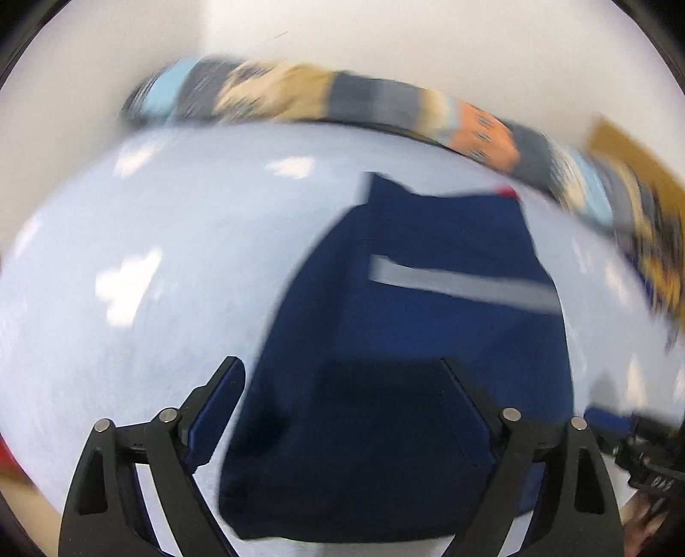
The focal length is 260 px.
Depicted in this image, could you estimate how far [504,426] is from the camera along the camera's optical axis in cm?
6.4

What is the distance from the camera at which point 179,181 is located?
34.2 cm

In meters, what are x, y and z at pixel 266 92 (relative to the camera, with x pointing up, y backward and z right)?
(0.469, -0.490, -0.179)

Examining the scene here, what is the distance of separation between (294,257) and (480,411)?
0.219m

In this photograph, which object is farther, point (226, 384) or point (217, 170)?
point (217, 170)

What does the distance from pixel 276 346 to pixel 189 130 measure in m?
0.683

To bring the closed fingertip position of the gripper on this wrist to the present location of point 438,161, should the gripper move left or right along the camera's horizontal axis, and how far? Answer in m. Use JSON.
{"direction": "right", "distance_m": 0.214}

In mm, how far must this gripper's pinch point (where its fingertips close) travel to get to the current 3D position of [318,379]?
19

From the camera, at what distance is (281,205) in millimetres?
315

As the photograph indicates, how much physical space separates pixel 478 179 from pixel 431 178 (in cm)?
14.5

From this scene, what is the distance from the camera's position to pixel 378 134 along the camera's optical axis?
55.5cm

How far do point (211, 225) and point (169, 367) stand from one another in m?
0.175

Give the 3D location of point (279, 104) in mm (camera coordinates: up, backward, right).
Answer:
(441, -511, -148)

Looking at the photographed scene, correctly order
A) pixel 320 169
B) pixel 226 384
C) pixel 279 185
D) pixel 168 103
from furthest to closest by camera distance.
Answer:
1. pixel 168 103
2. pixel 320 169
3. pixel 279 185
4. pixel 226 384

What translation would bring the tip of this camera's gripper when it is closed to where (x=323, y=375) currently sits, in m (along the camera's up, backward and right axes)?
(-0.012, -0.004, -0.009)

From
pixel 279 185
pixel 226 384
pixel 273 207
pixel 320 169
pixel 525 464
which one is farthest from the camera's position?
pixel 320 169

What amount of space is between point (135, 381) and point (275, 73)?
0.692m

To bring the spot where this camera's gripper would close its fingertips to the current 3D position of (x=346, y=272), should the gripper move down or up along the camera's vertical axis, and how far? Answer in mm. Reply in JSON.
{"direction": "up", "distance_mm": 45}

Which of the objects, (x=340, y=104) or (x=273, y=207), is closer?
(x=273, y=207)

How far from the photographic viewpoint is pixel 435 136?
52.7 centimetres

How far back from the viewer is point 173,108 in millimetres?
478

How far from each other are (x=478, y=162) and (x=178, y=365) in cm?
71.6

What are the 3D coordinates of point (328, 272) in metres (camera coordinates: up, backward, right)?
(0.010, -0.184, -0.009)

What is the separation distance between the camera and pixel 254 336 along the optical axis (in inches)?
7.78

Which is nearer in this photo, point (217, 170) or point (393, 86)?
point (217, 170)

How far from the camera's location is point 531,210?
17.55 inches

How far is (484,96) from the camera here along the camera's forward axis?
79.6cm
